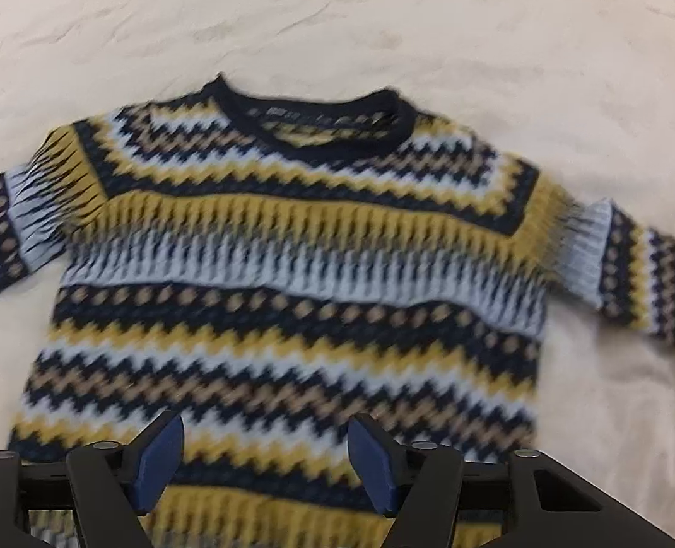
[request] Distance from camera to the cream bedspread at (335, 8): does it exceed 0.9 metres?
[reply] No
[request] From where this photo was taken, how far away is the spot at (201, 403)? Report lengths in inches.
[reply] ~10.5 inches
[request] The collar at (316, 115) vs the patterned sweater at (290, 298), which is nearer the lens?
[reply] The patterned sweater
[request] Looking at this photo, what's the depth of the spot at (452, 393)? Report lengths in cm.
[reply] ~27.3 centimetres
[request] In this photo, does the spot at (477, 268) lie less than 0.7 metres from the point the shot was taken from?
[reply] Yes
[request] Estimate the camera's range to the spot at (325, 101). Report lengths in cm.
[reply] ~42.5 centimetres
